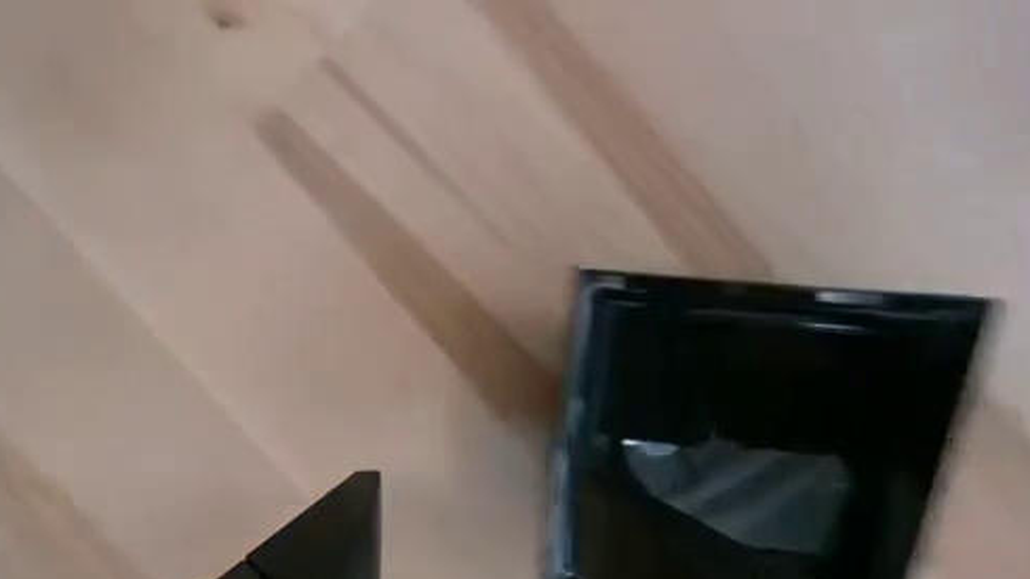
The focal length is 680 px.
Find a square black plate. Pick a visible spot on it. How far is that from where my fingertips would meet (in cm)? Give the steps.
Where the fingertips would meet: at (489, 494), depth ≈ 10.9 cm
Square black plate: at (769, 453), depth ≈ 11.2 cm
Ahead = object depth − fingertip depth = 11.2 − 10.9 = 0.3 cm
Right of the fingertips ≈ 4.7 cm
Down from the fingertips ≈ -0.6 cm
Straight-line distance = √(ahead² + right² + down²) = √(0.3² + 4.7² + (-0.6)²) = 4.7 cm
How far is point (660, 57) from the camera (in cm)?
11.3
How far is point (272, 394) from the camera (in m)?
0.142
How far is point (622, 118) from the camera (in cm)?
11.7
